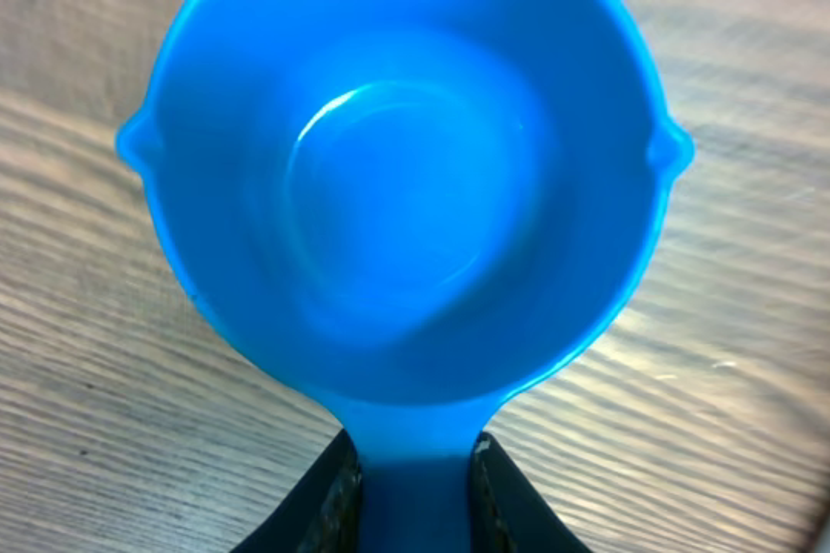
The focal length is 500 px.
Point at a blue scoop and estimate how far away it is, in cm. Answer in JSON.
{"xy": [409, 158], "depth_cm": 11.2}
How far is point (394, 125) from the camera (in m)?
0.111
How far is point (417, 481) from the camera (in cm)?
7.9
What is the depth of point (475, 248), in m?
0.113
